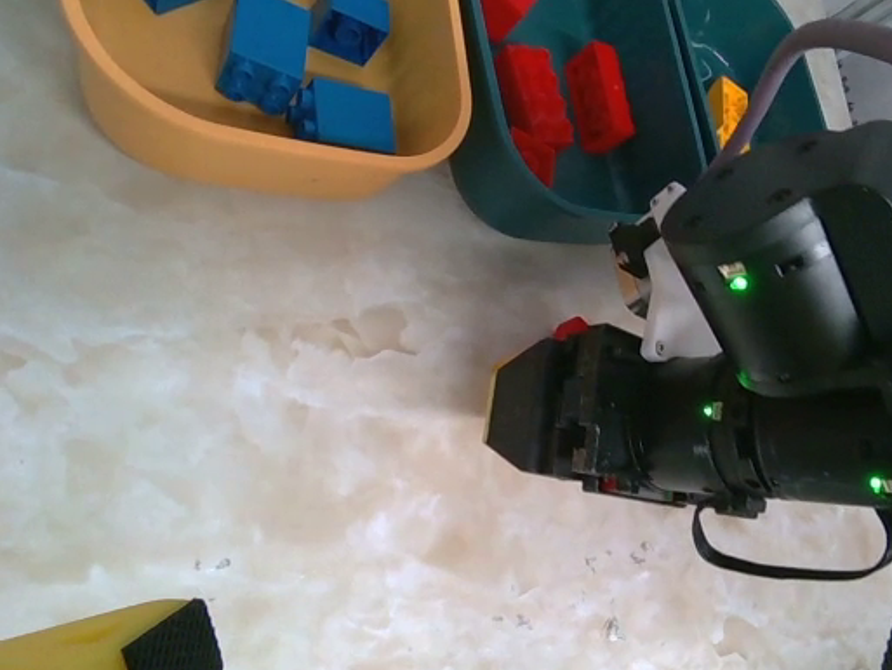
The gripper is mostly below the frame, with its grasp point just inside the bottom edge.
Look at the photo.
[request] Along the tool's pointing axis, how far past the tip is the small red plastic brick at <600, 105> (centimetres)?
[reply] 41.3 cm.
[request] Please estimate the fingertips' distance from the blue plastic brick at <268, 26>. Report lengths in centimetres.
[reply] 31.2 cm.
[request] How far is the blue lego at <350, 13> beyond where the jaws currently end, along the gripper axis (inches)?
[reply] 12.2 in.
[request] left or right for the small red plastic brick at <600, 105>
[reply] Right.
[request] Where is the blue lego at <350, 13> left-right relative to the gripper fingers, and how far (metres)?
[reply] Left by 0.099 m.
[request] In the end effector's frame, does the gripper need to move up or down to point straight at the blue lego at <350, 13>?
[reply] Up.
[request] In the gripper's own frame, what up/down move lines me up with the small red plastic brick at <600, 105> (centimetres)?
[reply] Up by 4.3 cm.
